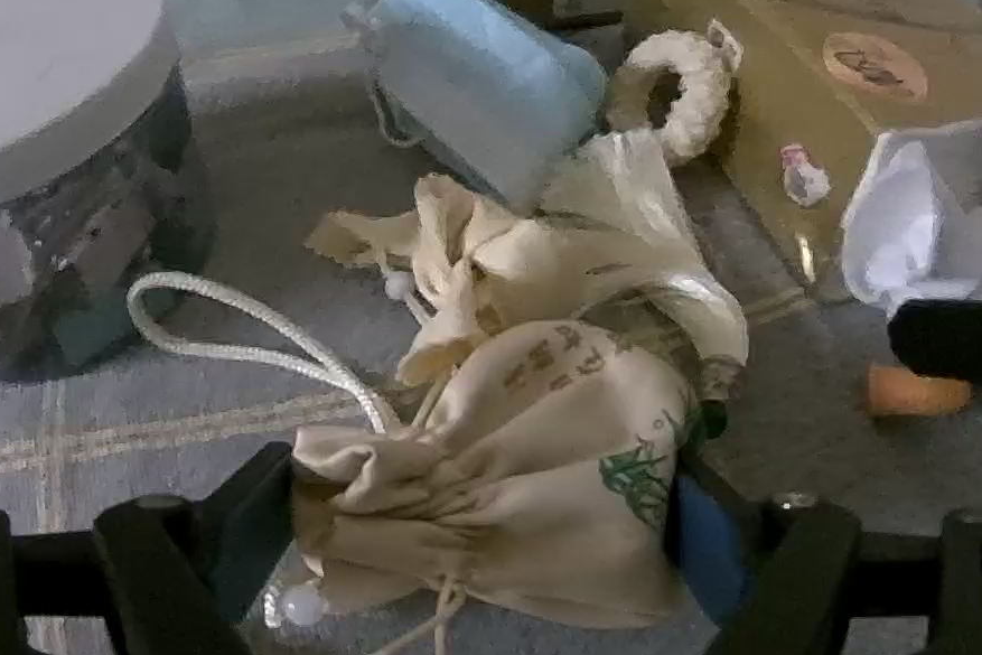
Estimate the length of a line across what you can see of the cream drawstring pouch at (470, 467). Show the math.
Physical span ~ 6.1 cm
Opposite edges: (295, 457), (672, 479)
Span in pixels = sqrt((672 - 295)**2 + (479 - 457)**2) = 378 px
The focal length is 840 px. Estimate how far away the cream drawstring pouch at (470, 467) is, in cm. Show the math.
Depth = focal length * physical span / span in pixels = 840 * 6.1 / 378 = 13.6 cm
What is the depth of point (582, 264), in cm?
18.6
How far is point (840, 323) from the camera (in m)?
0.209
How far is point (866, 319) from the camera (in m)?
0.211
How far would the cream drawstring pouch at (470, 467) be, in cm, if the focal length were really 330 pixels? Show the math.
Depth = focal length * physical span / span in pixels = 330 * 6.1 / 378 = 5.3 cm
